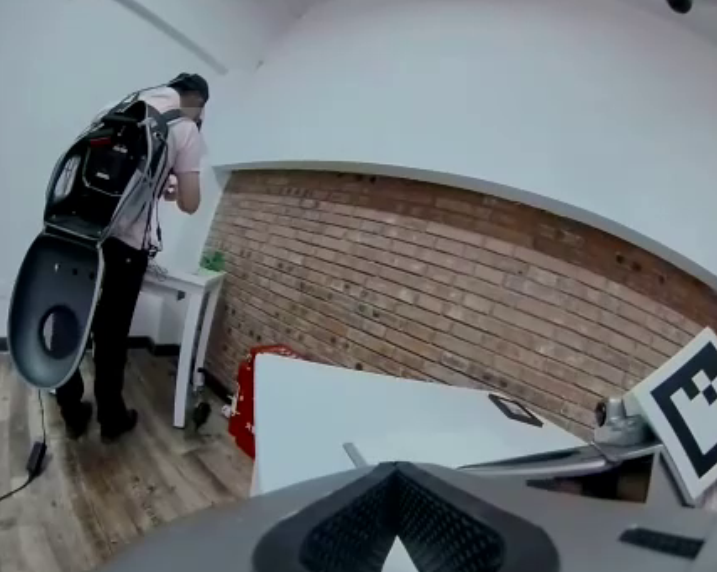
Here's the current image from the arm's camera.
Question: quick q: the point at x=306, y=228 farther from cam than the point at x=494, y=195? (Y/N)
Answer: Y

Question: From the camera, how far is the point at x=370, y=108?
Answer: Roughly 1.08 metres

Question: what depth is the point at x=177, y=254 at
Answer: Roughly 1.63 metres

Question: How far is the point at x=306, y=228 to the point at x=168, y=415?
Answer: Roughly 1.21 metres

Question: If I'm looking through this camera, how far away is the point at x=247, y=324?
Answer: Roughly 1.38 metres

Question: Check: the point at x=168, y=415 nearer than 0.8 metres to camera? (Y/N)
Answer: N

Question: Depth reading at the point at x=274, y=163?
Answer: Roughly 1.34 metres

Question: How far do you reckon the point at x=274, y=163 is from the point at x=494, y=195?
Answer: Roughly 1.12 metres

